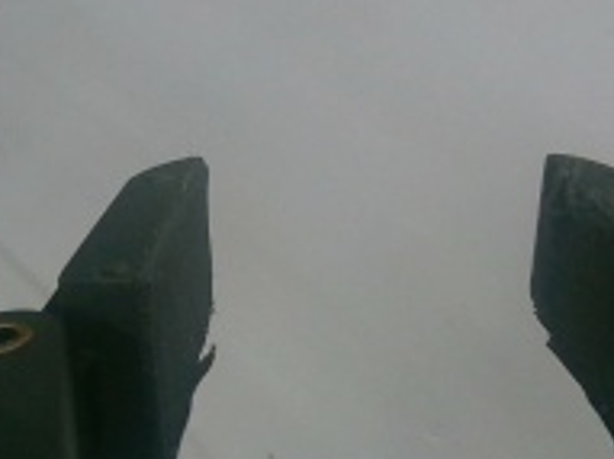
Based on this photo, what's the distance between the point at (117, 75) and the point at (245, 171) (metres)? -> About 0.074 m
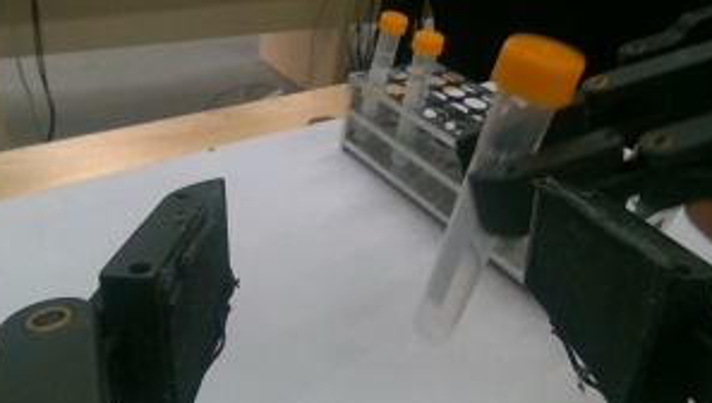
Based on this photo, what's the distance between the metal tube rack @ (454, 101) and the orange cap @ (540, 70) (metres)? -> About 0.297 m
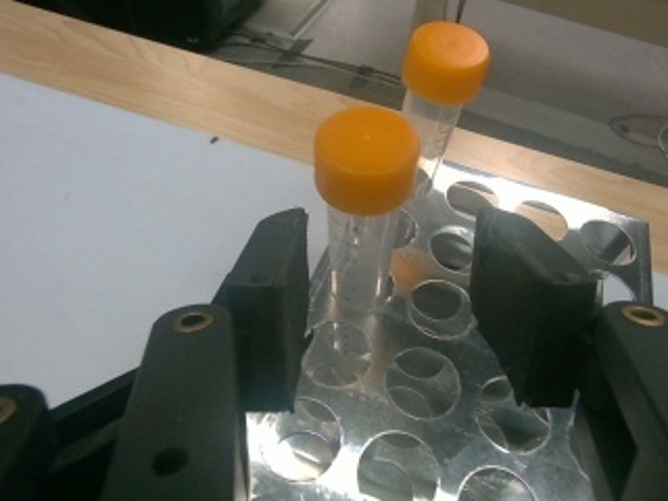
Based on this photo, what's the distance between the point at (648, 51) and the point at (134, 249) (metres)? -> About 2.283 m
